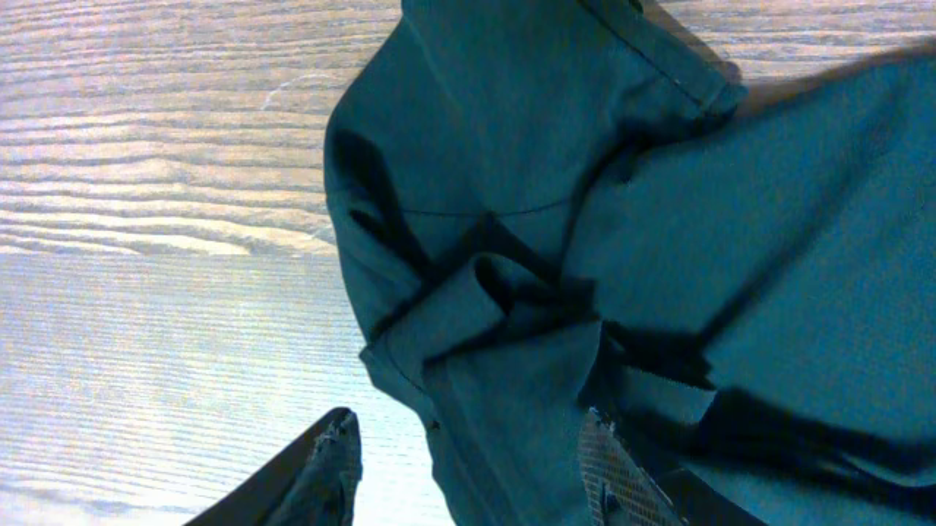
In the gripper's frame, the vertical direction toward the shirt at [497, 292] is down.
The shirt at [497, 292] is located 0.134 metres from the end effector's fingertips.
